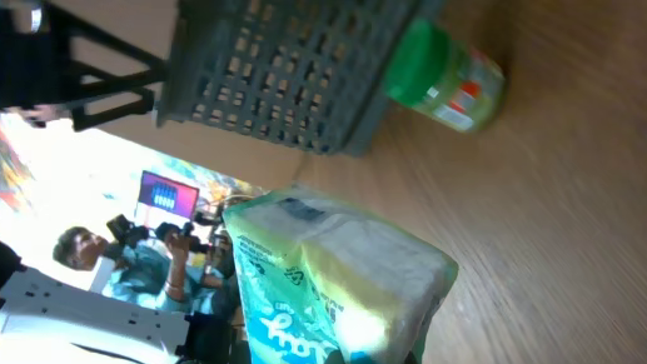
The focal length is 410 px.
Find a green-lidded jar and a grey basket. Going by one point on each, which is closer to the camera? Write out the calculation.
Green-lidded jar: at (444, 80), depth ≈ 32.6 cm
Grey basket: at (278, 60), depth ≈ 51.1 cm
Compare the depths: 32.6 < 51.1
Closer: green-lidded jar
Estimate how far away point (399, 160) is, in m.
0.505
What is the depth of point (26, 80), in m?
0.274
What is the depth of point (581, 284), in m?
0.231
